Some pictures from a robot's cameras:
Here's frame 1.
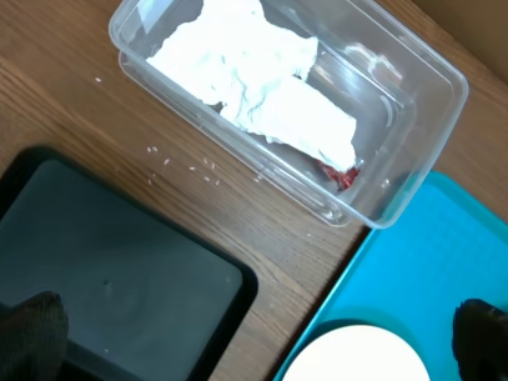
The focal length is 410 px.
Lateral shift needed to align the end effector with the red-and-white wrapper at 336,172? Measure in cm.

right 8.1 centimetres

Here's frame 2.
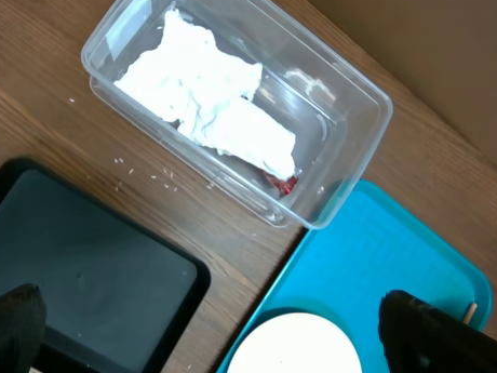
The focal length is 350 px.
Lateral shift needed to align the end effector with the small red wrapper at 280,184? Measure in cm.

right 8.2 centimetres

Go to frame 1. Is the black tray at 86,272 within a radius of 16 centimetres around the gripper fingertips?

no

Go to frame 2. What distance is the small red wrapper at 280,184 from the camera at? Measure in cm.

44.1 centimetres

